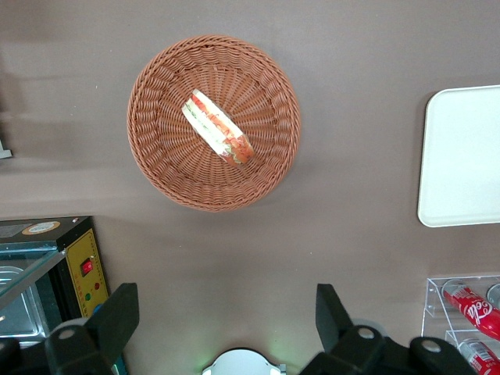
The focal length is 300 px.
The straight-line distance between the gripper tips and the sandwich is 0.34 meters.
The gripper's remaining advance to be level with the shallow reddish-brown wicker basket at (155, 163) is 0.40 meters.
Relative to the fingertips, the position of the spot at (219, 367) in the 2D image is lower.
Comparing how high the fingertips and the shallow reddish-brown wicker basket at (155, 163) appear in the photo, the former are lower.
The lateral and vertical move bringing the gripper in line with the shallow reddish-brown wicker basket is 0.16 meters to the left and 0.04 meters up.
